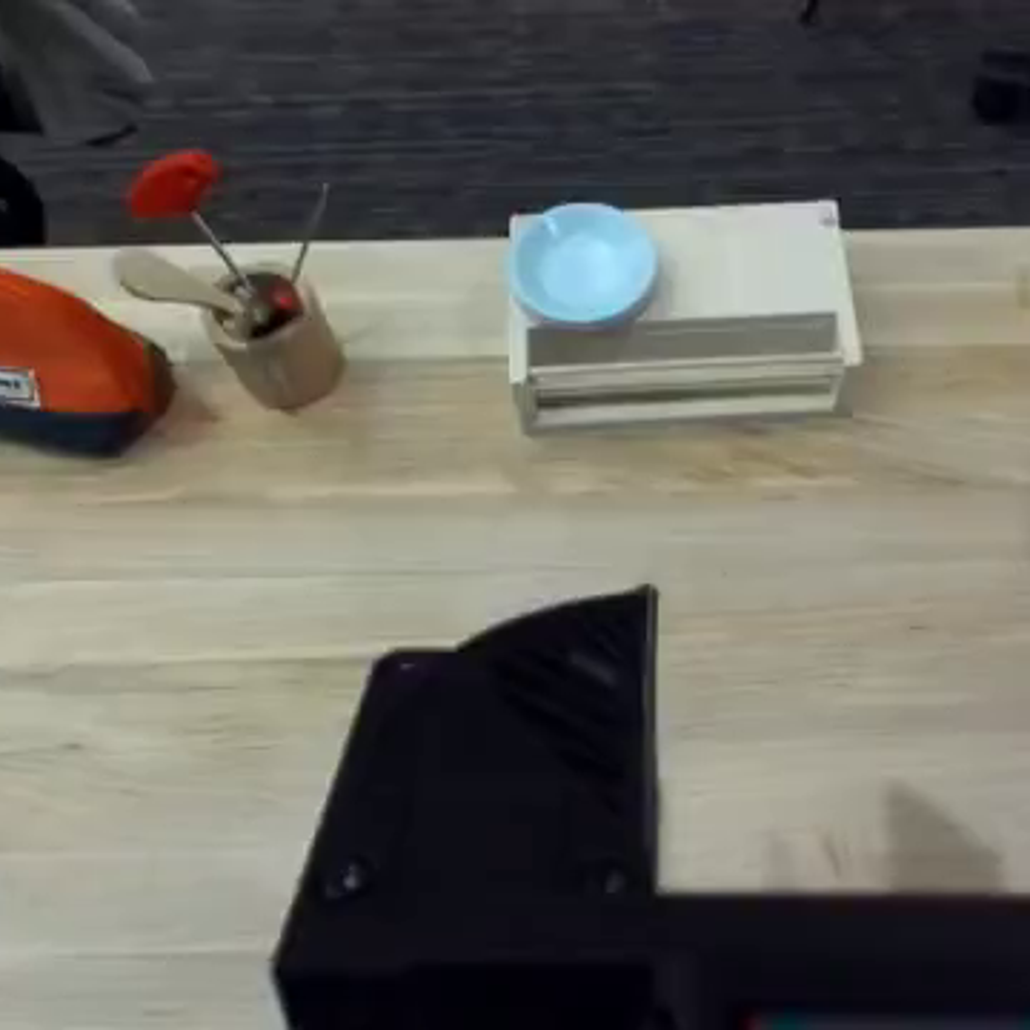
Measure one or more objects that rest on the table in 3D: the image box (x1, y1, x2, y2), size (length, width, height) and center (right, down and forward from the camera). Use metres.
1. white box: [509, 200, 864, 432], [0.185, 0.111, 0.054], [0.094, -0.109, 0.585] m

